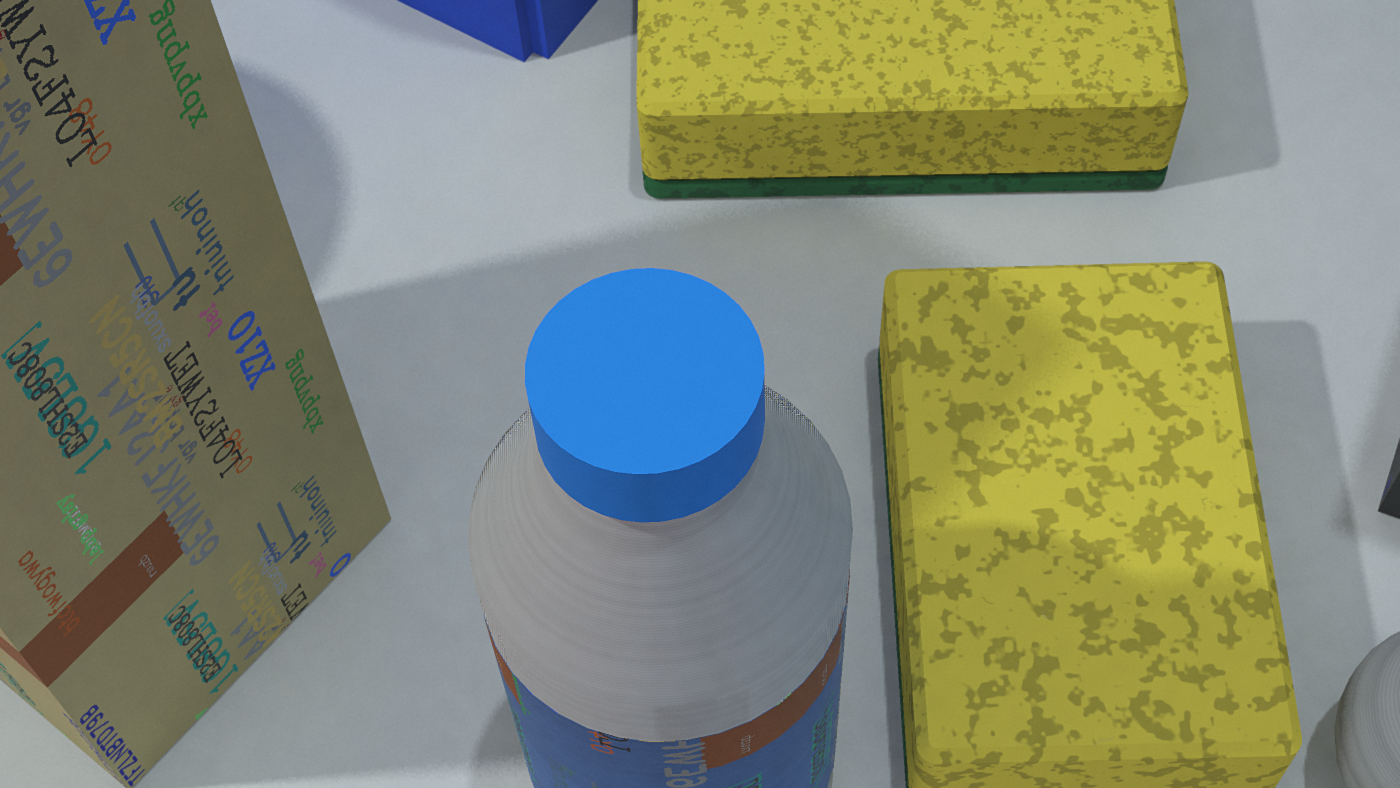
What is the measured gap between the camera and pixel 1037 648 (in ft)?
1.17

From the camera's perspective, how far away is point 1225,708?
349mm

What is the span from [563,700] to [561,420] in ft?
0.17

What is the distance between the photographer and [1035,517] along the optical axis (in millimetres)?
368

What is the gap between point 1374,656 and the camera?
35.4cm

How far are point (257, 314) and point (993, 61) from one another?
17.0cm

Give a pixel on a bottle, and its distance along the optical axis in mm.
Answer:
[663, 550], 266 mm

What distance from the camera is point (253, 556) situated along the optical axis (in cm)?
36.8

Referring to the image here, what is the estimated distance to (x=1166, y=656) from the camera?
1.161 ft

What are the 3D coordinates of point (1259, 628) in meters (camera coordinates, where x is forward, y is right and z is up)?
(0.356, 0.097, -0.041)

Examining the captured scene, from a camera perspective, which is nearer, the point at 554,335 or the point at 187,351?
the point at 554,335

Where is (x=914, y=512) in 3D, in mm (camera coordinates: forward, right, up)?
(369, 38, -21)

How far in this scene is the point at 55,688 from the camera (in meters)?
0.34

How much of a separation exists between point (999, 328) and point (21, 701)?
0.20 meters

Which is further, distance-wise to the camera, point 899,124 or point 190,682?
point 899,124

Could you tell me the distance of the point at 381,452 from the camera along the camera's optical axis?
0.41 m

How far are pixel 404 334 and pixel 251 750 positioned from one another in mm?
93

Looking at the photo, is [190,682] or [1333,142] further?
[1333,142]
